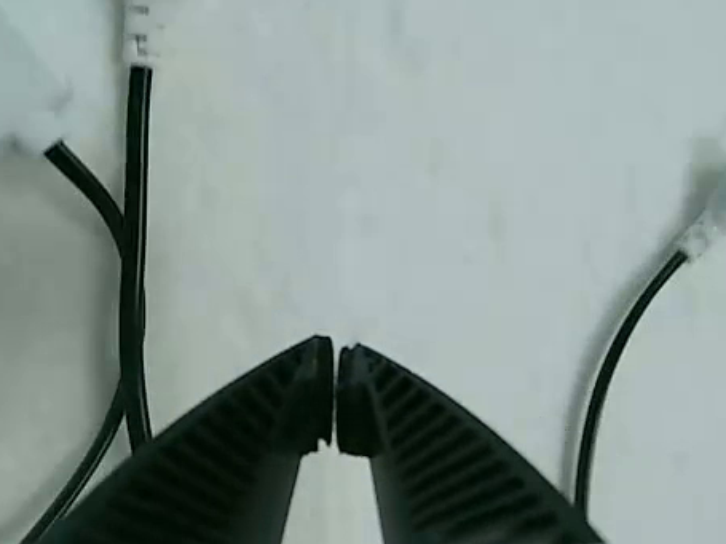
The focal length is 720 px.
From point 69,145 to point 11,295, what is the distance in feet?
0.133

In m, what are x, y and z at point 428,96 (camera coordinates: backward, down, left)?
(-0.211, -0.051, -0.019)

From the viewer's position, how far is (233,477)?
0.317 ft

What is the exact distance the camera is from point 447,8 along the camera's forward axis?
21.3 centimetres

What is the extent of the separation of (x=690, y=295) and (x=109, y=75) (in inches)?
7.29

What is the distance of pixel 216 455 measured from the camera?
0.100 metres

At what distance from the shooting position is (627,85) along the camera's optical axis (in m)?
0.228

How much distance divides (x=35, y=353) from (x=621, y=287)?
169 mm

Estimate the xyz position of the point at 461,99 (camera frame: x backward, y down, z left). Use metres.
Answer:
(-0.214, -0.051, -0.029)

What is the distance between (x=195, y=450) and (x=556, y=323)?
0.145 metres

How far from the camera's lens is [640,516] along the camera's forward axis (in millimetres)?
227

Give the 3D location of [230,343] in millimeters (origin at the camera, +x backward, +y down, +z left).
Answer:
(-196, 19, 36)

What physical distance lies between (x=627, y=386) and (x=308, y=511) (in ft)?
0.342

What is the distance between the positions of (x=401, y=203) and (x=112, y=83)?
0.277 ft

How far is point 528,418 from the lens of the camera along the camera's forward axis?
218mm

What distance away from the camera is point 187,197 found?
193 mm

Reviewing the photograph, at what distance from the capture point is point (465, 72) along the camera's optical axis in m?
0.214

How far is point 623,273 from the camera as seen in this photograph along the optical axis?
0.226 meters
